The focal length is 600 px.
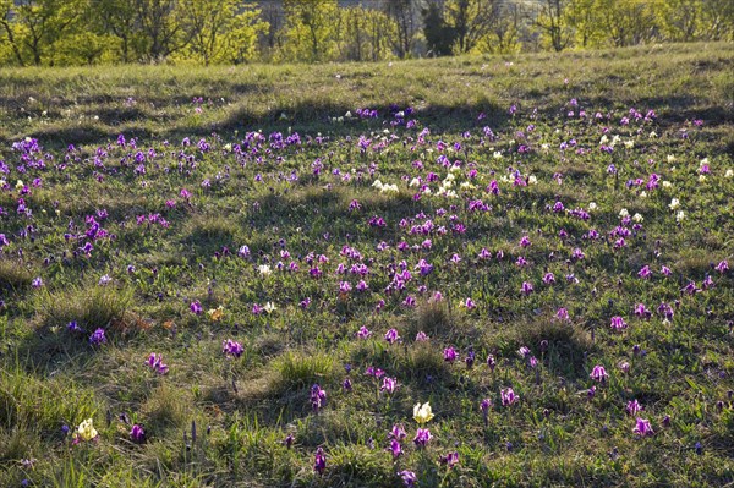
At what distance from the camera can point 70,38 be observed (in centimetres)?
3512

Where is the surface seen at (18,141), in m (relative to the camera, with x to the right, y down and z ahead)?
(-5.13, -1.52, 8.81)

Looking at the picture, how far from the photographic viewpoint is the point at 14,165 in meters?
7.82

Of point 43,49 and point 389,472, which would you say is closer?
point 389,472

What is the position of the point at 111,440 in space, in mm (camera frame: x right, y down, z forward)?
(-1335, 1031, 3129)

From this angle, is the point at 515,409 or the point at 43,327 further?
the point at 43,327

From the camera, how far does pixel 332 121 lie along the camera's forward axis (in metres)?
9.78

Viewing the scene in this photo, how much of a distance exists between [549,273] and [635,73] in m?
8.55

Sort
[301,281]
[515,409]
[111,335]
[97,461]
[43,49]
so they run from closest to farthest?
[97,461], [515,409], [111,335], [301,281], [43,49]

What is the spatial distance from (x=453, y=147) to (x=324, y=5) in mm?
44125

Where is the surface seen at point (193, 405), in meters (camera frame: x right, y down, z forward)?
(-1.00, 0.93, 3.45)

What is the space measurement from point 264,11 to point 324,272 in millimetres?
80126

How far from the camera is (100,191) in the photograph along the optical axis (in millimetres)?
6977

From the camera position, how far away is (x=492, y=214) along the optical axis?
629 centimetres

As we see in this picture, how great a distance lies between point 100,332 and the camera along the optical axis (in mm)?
4012

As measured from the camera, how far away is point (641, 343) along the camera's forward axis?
13.2ft

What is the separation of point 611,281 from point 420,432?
8.44 ft

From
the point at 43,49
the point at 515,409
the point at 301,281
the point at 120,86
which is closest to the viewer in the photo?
the point at 515,409

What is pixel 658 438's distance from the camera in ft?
10.4

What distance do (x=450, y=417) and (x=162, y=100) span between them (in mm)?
9585

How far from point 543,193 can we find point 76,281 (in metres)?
4.82

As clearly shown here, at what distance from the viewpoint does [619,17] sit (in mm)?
46438

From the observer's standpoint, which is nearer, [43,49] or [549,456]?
[549,456]
